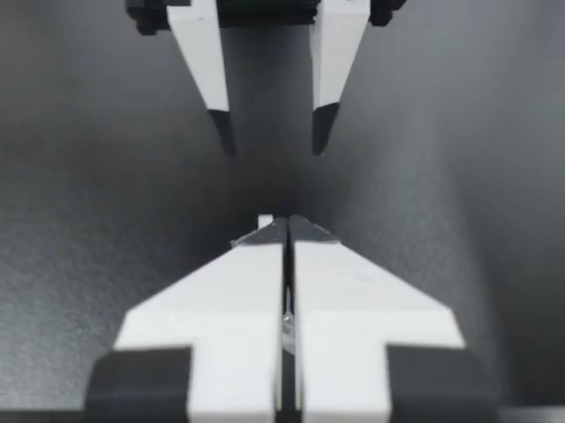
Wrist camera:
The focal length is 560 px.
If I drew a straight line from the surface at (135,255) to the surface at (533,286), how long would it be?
Looks like 230mm.
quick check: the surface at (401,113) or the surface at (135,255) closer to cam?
The surface at (135,255), by the look of it.
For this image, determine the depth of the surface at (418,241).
336mm or so.
